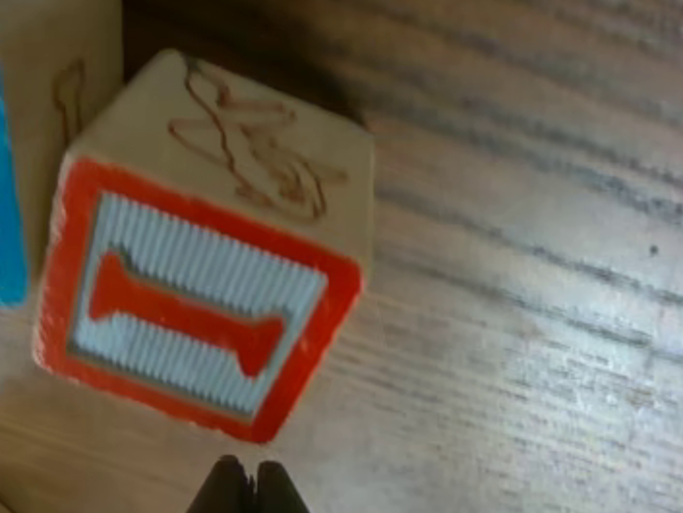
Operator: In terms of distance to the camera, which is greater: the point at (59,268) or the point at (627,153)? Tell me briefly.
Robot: The point at (627,153) is more distant.
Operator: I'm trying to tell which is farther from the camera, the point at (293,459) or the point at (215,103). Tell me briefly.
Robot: The point at (293,459) is deeper.
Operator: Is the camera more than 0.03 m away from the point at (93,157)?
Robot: Yes
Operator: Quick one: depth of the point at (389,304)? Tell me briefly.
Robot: Estimated at 0.099 m.
